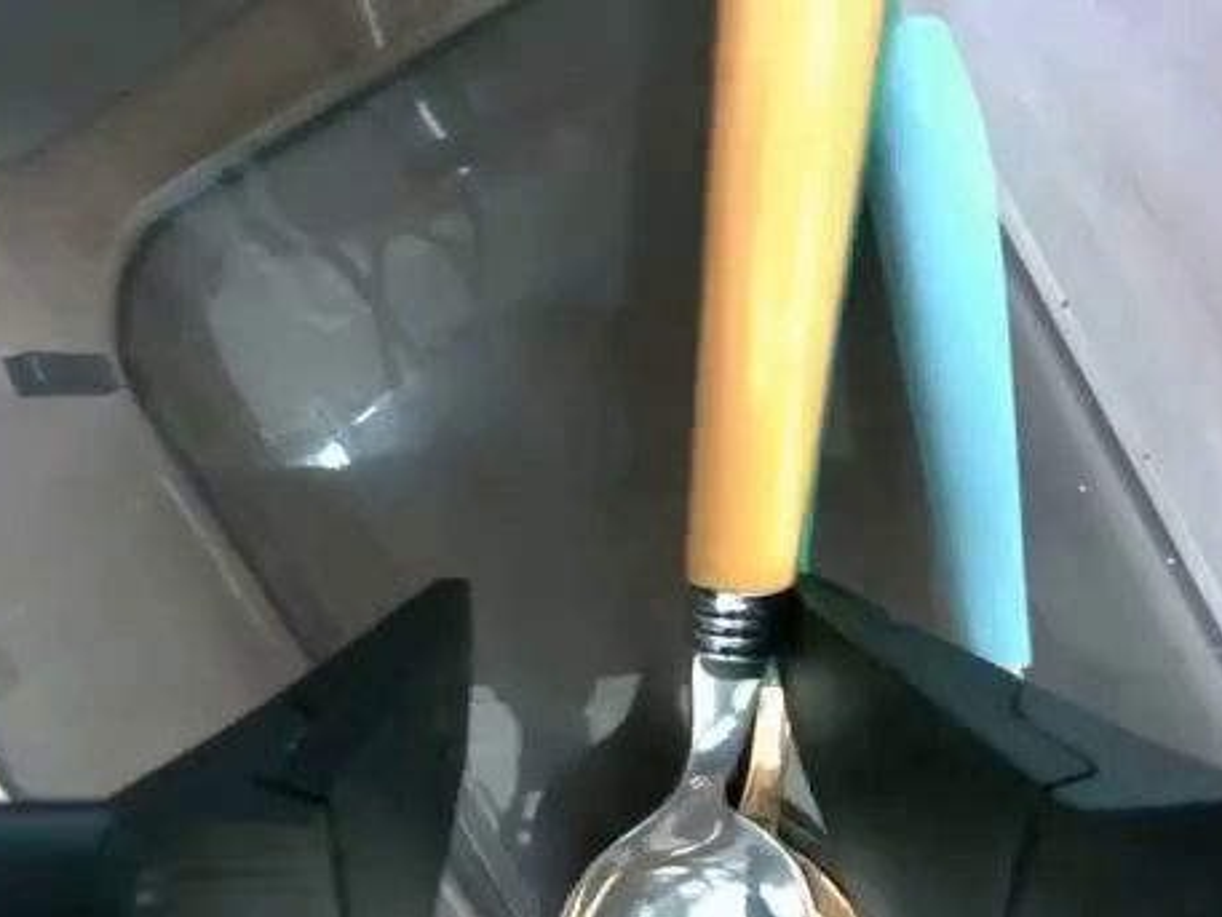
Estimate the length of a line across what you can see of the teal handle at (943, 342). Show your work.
True size ≈ 1.4 cm
Edges: (898, 347), (1009, 335)
Size in the image = √((1009 − 898)² + (347 − 335)²) = 112 px
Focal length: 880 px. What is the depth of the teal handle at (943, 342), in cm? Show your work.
Depth = focal length × true size ÷ size in the image = 880 × 1.4 ÷ 112 = 11.0 cm
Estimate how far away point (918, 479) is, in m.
0.125
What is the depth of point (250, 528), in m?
0.127
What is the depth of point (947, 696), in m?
0.072
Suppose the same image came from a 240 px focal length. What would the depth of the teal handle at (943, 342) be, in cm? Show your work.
Depth = focal length × true size ÷ size in the image = 240 × 1.4 ÷ 112 = 3.0 cm
